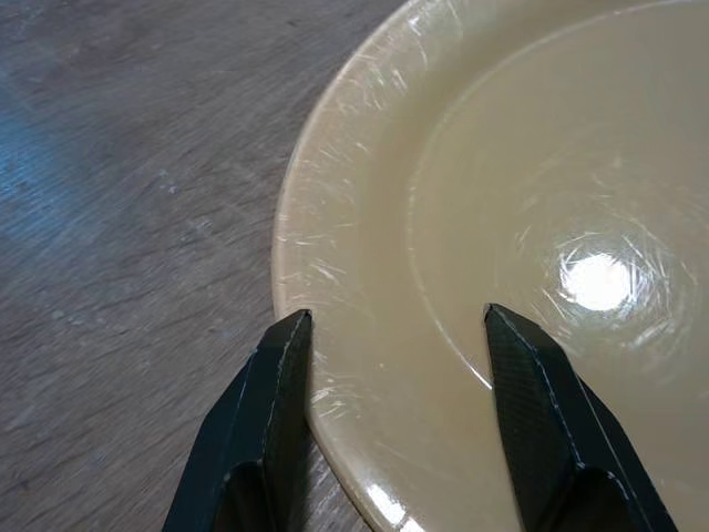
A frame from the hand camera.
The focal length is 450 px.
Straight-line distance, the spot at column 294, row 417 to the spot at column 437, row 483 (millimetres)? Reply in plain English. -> The 3D distance between the spot at column 294, row 417 and the spot at column 437, row 483 comes to 31 mm.
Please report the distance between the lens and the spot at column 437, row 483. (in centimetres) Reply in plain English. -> Along the camera's viewing axis, the spot at column 437, row 483 is 8.8 cm out.
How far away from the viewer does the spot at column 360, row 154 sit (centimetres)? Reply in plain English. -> From the viewpoint of this photo, the spot at column 360, row 154 is 12.5 cm away.
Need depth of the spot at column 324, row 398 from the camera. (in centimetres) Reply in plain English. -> From the viewpoint of this photo, the spot at column 324, row 398 is 9.6 cm away.
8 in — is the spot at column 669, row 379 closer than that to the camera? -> Yes
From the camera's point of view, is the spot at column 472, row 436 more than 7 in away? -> No
